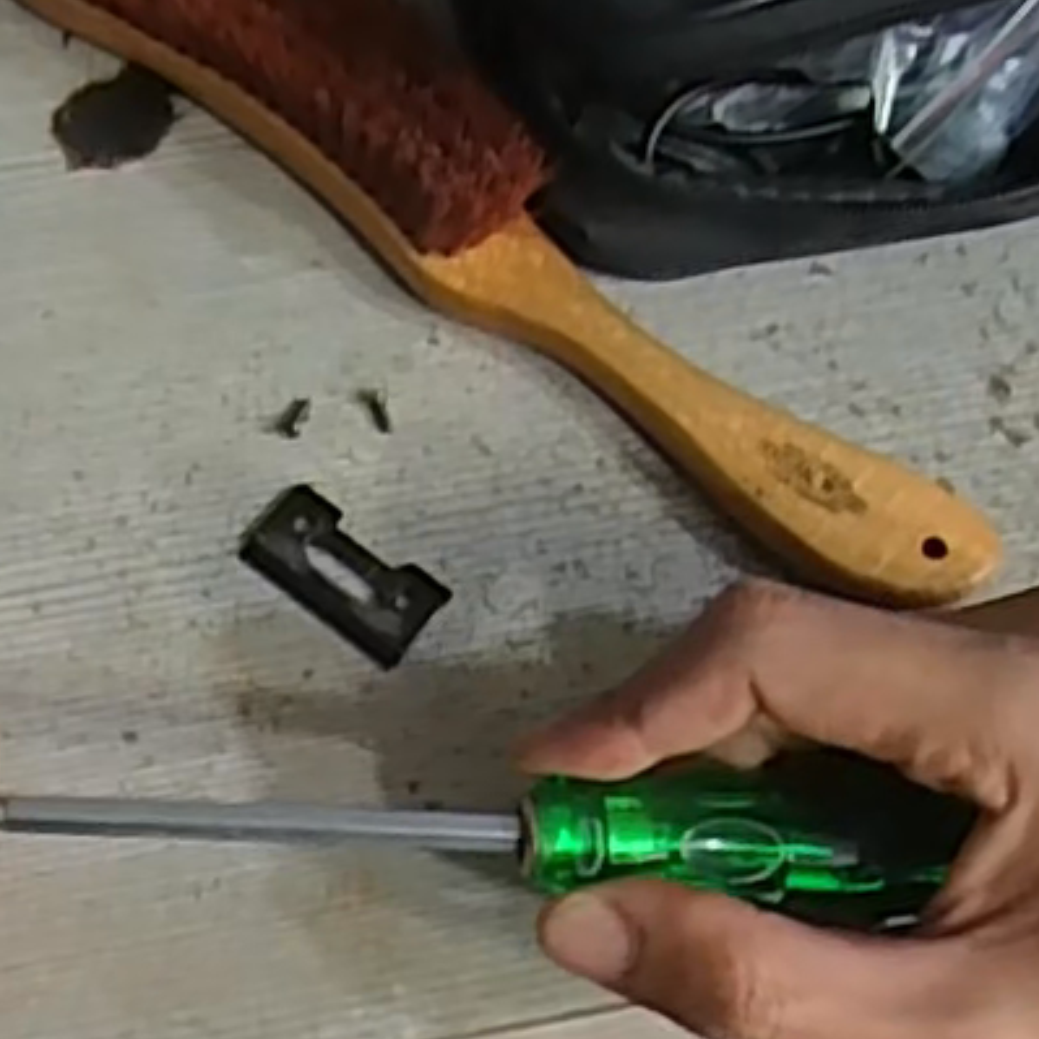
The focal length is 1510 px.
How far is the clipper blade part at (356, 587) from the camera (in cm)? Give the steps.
Edge pixels: (260, 511), (421, 633)
True size ≈ 4.2 cm
Size in pixels = sqrt((421 - 260)^2 + (633 - 511)^2) = 202 px
Depth = focal length * true size / size in pixels = 1510 * 4.2 / 202 = 31.4 cm
